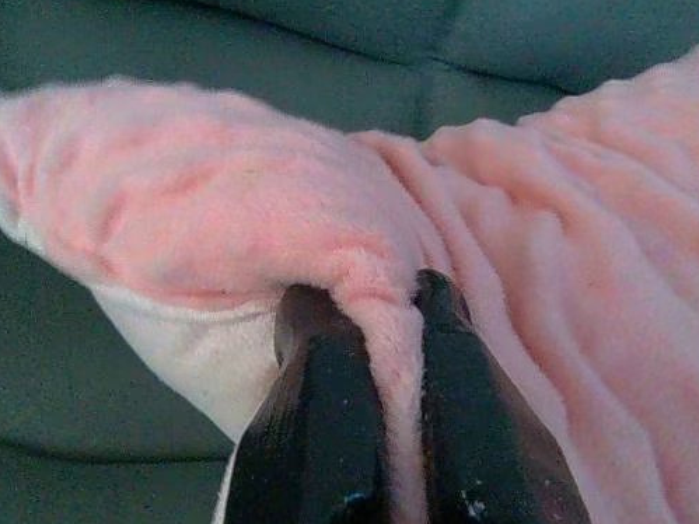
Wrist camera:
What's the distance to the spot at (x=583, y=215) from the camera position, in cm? Approximately 13.9 cm
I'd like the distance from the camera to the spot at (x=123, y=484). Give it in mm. Approximately 426 mm
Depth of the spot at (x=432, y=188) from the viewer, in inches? Approximately 5.4 in
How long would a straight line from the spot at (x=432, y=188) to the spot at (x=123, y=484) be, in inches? Approximately 15.5 in
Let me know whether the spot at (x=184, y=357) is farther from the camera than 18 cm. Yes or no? No
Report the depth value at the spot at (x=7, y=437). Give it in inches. Approximately 16.6 in
